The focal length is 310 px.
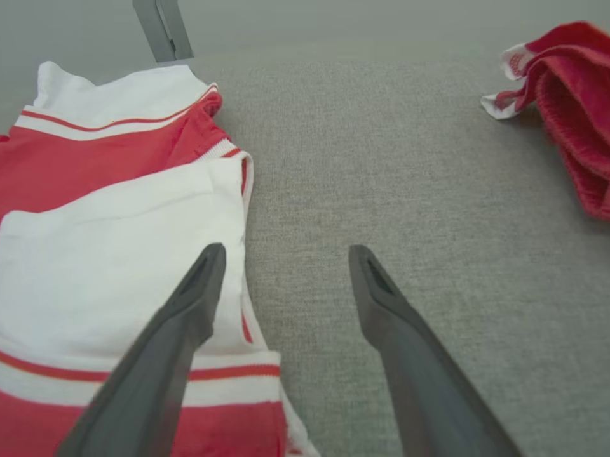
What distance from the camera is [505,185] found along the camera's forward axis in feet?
0.541

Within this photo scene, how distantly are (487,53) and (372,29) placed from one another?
1.241ft

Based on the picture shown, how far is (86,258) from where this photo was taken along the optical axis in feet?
0.449

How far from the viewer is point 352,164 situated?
0.179 meters

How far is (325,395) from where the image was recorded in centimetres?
11.0

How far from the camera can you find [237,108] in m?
0.225

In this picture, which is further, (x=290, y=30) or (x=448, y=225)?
(x=290, y=30)

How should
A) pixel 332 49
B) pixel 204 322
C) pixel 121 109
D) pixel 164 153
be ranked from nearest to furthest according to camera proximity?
pixel 204 322, pixel 164 153, pixel 121 109, pixel 332 49

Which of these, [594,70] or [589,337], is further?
[594,70]

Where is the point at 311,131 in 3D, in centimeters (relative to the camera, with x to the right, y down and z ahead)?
(0.4, -6.2, 20.1)

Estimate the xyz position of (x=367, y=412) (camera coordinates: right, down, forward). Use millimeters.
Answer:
(21, 61, 106)

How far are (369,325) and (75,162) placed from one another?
0.199m

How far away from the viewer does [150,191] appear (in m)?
0.159

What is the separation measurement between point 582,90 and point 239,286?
0.563ft

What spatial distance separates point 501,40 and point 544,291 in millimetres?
263

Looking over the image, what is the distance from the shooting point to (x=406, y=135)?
0.193 metres

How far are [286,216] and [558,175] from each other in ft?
0.459

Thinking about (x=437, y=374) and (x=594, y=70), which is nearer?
(x=437, y=374)

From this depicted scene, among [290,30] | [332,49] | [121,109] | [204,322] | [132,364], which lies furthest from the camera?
[290,30]

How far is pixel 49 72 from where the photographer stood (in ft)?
0.738

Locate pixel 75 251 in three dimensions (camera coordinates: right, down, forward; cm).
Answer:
(-11.0, 1.1, 14.0)

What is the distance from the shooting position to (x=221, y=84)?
10.04 inches
